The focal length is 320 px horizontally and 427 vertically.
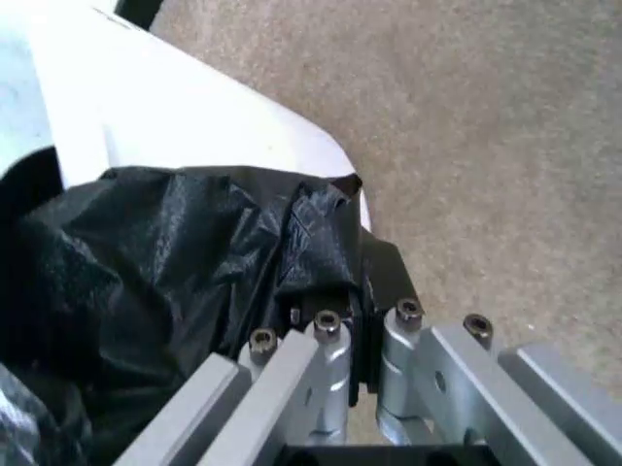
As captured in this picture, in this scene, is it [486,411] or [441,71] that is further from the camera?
[441,71]

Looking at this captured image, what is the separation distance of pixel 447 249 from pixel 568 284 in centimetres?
8.8

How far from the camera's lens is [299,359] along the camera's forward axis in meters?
0.077

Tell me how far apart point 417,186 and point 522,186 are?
8.3 centimetres

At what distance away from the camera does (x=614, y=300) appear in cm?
22.2

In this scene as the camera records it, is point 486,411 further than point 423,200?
No

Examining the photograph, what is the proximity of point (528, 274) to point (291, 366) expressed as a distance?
0.252m

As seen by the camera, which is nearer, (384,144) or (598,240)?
(598,240)

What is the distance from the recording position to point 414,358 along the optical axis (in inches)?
3.51

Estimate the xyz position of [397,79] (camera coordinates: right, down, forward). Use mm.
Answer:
(87, -113, 303)

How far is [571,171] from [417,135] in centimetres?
11.8

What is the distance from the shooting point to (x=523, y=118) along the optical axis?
0.812 ft

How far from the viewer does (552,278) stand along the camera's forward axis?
0.242m

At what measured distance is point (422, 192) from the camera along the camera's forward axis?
0.294 meters

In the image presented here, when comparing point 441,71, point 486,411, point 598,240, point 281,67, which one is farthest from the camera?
point 281,67

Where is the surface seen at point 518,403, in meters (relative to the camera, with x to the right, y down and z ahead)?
(0.042, 0.025, 0.062)

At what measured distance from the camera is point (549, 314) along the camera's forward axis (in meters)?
0.243

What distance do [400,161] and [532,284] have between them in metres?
0.134

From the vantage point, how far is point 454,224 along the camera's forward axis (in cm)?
27.9

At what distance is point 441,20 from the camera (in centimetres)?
27.8

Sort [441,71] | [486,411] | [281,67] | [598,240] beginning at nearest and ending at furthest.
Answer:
1. [486,411]
2. [598,240]
3. [441,71]
4. [281,67]

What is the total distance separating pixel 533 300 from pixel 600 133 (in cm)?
10.2

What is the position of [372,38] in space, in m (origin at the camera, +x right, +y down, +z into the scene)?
(0.066, -0.148, 0.314)
